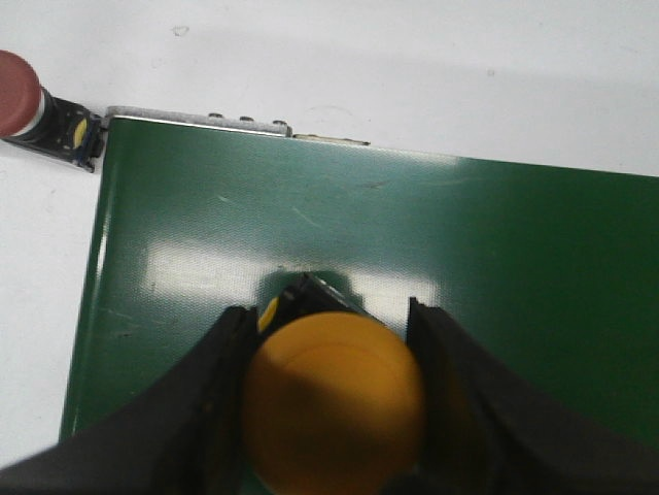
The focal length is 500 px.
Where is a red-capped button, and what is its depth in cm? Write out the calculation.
Pixel: (19, 81)
Endpoints: (21, 58), (21, 129)
Apparent span = 129 − 58 = 71 px
Physical span ≈ 2.9 cm
Depth = focal length × physical span / apparent span = 500 × 2.9 / 71 = 20.4 cm
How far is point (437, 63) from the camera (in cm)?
29.7
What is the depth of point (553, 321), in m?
0.211
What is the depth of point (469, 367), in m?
0.093
